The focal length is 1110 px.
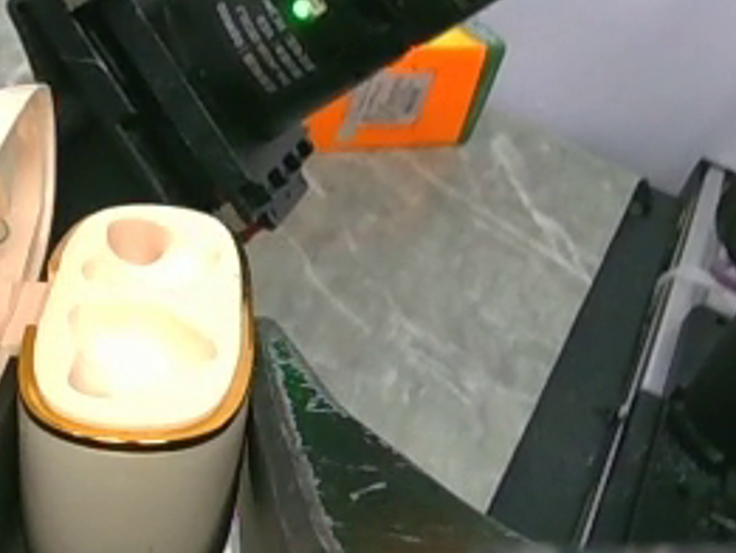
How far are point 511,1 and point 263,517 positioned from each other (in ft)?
2.26

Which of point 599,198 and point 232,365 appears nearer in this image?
point 232,365

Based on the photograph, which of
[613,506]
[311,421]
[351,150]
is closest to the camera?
[311,421]

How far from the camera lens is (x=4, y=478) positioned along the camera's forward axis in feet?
0.34

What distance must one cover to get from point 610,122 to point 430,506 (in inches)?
27.74

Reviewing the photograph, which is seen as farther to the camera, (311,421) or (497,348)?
(497,348)

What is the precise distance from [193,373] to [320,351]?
1.222 ft

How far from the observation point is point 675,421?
0.50 m

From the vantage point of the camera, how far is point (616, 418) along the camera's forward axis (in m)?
0.52

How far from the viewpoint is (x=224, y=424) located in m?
0.10

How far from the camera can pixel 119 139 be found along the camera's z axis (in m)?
0.31

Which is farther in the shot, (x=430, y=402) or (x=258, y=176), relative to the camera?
(x=430, y=402)

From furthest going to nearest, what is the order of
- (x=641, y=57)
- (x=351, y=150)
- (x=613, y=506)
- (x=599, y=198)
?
(x=641, y=57) > (x=599, y=198) > (x=351, y=150) > (x=613, y=506)

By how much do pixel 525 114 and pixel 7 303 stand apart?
0.69m

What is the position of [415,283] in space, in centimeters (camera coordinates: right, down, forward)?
(2.1, 0.3, 54.2)

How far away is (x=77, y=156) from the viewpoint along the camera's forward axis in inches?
12.90

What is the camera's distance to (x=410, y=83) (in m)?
0.61

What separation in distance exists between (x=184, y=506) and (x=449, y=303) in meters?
0.44

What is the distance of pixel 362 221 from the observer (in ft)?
1.88

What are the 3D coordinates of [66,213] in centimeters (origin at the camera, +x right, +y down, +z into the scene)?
(-9.6, -2.0, 34.0)

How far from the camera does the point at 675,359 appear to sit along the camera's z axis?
0.56 meters

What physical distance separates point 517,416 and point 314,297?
10.2 centimetres

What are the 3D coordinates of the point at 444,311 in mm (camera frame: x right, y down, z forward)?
(34, 16, 531)
